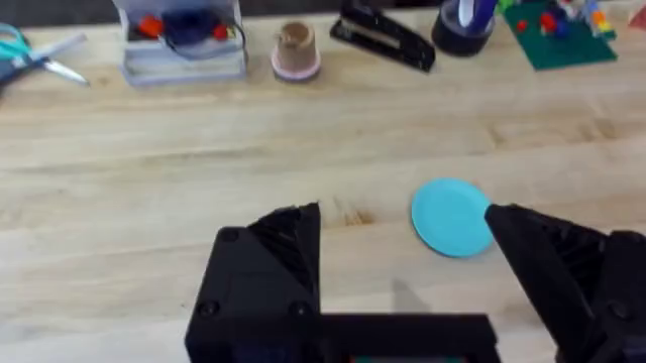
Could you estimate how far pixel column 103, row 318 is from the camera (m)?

~0.430 meters

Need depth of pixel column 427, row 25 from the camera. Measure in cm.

~66.7 centimeters

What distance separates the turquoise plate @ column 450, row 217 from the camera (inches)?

~19.7 inches

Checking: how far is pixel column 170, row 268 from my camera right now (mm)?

~458 millimeters

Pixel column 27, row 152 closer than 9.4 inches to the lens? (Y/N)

N

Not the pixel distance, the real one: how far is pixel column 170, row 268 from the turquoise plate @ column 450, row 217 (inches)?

~14.7 inches

